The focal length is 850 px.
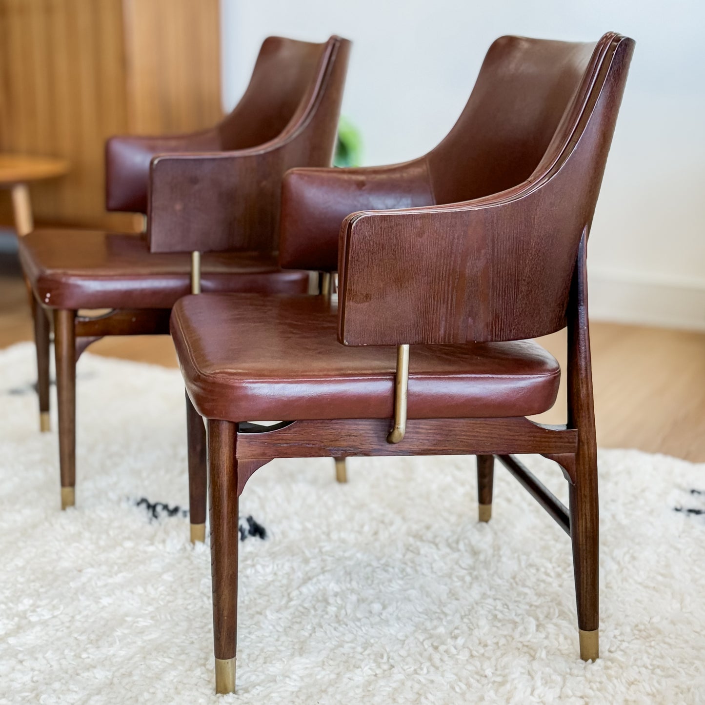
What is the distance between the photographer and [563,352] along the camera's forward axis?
258 cm

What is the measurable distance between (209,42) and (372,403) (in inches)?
110

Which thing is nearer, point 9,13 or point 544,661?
point 544,661

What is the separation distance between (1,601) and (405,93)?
2.48m

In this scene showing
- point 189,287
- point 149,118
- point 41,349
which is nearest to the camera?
point 189,287

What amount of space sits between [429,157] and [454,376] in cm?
50

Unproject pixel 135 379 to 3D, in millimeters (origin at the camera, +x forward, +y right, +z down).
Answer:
(2227, -566, 70)

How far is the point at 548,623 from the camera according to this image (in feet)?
3.91

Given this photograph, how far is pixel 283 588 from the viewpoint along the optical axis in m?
1.28

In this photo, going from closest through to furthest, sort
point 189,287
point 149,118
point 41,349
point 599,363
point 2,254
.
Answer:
point 189,287
point 41,349
point 599,363
point 149,118
point 2,254

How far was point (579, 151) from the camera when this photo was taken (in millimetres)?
972

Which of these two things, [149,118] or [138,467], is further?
[149,118]

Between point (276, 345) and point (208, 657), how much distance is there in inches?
16.7

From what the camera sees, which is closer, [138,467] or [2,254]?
[138,467]

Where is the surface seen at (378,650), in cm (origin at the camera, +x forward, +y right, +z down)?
(113, 3, 39)

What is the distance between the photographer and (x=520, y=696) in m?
1.04

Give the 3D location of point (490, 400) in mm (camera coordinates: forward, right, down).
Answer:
(1002, 162, 56)

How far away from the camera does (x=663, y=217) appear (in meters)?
2.92

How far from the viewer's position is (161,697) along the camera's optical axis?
1.03 m

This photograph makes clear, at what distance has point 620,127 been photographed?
2.90m

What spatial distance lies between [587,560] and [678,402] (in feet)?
3.99

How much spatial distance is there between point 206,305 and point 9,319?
6.29 ft

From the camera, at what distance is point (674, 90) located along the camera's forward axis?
2.79 m
